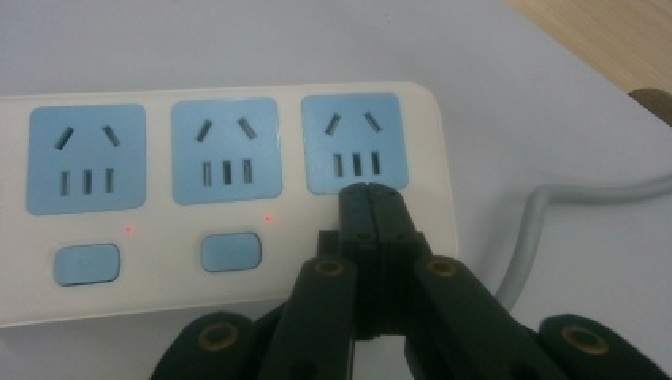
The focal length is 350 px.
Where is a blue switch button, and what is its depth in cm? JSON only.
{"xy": [87, 265], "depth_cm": 10.2}
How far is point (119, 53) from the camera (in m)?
0.14
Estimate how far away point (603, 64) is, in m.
0.20
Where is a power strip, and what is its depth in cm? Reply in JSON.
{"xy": [168, 186], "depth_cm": 10.7}
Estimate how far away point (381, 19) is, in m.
0.16
